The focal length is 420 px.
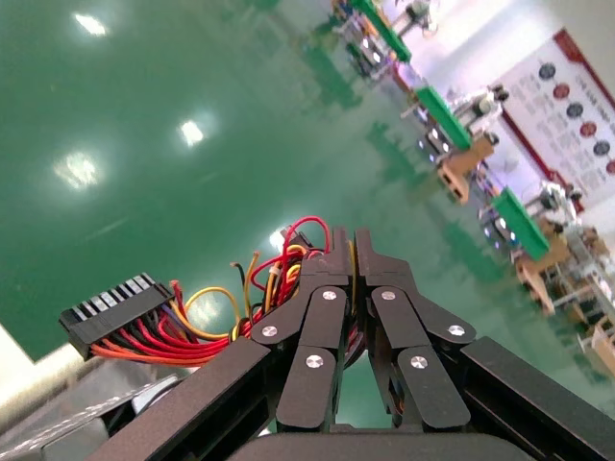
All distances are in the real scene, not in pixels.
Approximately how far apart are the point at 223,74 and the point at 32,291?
2043mm

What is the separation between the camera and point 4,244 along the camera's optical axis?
140.3 centimetres

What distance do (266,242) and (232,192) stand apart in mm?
336

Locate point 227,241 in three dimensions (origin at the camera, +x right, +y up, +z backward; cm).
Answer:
(-39.9, -5.6, -211.3)

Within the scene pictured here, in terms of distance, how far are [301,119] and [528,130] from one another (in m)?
3.821

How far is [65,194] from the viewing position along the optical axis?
5.423 feet

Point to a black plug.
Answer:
[114,311]

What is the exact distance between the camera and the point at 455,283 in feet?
12.591

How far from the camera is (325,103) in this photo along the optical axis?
3920mm

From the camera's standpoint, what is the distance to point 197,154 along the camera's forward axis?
7.577 feet

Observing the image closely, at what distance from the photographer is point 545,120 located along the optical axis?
5498mm

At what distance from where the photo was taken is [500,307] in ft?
14.140

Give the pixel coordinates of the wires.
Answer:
[274,273]

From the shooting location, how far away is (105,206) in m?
1.742

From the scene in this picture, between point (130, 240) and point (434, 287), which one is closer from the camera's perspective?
point (130, 240)

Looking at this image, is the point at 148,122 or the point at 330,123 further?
the point at 330,123

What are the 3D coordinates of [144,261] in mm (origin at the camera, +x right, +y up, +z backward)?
(-660, -127, -1724)

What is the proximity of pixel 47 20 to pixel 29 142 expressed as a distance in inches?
31.68

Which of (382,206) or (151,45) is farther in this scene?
(382,206)
